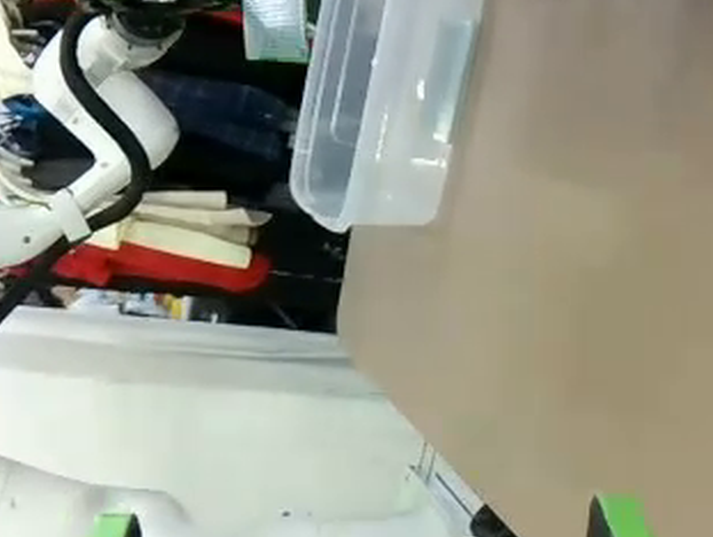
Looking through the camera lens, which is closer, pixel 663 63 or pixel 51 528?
pixel 663 63

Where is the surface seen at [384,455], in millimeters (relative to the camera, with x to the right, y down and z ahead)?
(72, 485, 2109)

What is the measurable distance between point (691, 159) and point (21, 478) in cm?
71.6

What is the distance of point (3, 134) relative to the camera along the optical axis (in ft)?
6.268

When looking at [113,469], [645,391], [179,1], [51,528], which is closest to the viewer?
[645,391]

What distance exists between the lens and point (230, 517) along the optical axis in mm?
2033

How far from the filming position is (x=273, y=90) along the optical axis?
190.4cm

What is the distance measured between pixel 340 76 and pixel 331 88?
0.016 metres

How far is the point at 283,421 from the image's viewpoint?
6.600 feet

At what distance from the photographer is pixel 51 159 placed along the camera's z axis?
183.7 centimetres

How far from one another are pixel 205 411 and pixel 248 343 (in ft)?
1.167

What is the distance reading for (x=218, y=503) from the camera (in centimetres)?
201.1

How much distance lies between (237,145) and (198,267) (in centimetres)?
36.7

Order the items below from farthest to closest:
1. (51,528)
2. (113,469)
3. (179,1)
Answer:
(113,469)
(51,528)
(179,1)

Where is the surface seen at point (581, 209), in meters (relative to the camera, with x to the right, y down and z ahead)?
(0.159, -0.042, 0.570)

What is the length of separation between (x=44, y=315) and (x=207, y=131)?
729 millimetres

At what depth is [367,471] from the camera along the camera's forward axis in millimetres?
2108

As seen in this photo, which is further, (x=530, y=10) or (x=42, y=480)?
(x=42, y=480)

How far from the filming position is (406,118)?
2.372ft

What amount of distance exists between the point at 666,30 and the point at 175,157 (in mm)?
1583

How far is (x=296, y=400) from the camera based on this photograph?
2010 millimetres

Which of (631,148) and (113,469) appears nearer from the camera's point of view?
(631,148)

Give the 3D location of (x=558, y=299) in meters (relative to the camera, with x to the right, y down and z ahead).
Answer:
(0.147, 0.022, 0.588)
